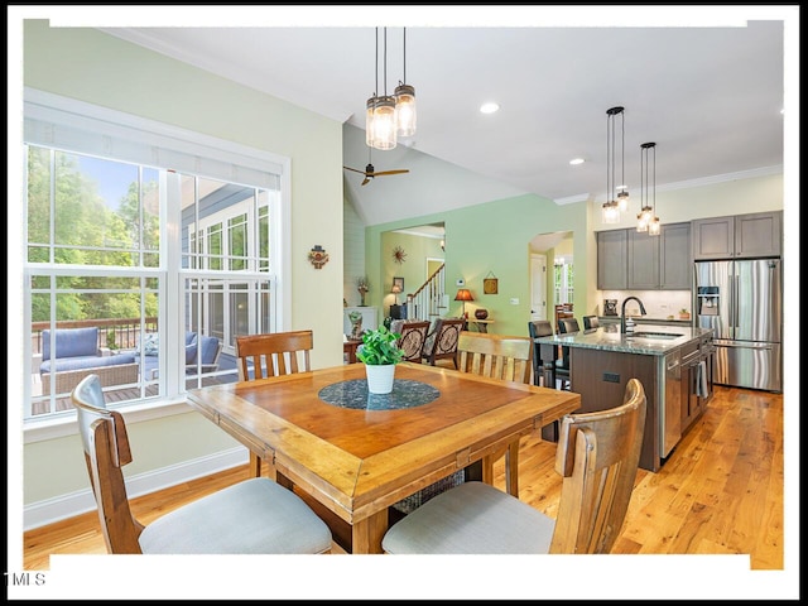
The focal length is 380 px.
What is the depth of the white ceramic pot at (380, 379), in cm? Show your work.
Opposite edges: (366, 377), (394, 377)
Actual span ≈ 11.7 cm
Span in the image = 394 − 366 = 28 px
Distance = focal length × actual span / span in the image = 380 × 11.7 / 28 = 158.8 cm
